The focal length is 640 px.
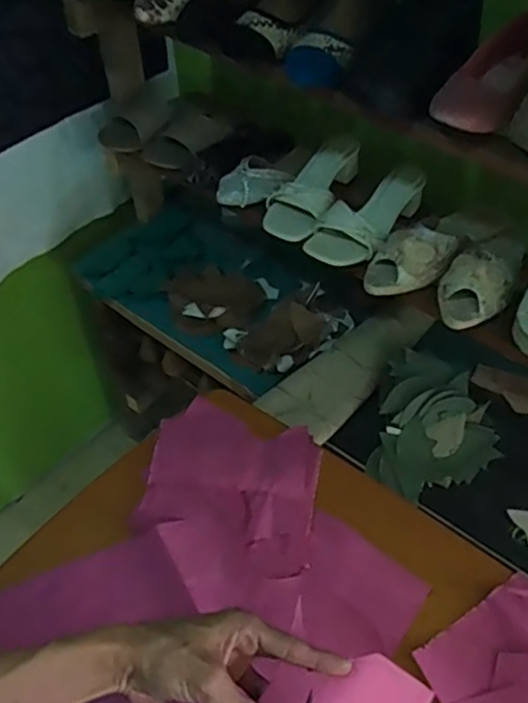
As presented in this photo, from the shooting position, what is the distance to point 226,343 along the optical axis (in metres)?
1.12

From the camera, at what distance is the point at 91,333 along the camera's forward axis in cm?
144.0

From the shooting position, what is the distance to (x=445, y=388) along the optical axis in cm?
97.2

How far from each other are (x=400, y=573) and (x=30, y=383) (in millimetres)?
979

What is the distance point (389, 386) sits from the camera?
1003 mm

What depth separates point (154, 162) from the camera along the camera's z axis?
1.01 meters

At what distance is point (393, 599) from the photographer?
73.2 cm

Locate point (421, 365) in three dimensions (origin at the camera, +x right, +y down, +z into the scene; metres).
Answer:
(0.246, 0.022, 0.985)

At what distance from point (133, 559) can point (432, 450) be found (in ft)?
1.52

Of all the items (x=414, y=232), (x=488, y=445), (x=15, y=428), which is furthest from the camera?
(x=15, y=428)

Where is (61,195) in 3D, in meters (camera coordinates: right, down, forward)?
(-0.385, -0.297, 1.221)

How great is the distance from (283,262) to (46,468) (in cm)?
82.9

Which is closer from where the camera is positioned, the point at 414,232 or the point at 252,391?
the point at 414,232

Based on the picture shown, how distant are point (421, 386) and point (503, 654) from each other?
39.8cm

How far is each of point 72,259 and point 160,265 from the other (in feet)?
0.64

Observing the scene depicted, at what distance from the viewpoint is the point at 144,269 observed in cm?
126.6

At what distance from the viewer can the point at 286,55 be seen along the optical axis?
0.79 m

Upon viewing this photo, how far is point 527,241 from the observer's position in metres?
0.94

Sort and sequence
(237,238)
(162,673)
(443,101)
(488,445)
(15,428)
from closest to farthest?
(162,673) < (443,101) < (488,445) < (237,238) < (15,428)

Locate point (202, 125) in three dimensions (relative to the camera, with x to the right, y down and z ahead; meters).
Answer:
(-0.106, -0.391, 1.111)

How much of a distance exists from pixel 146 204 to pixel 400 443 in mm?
726
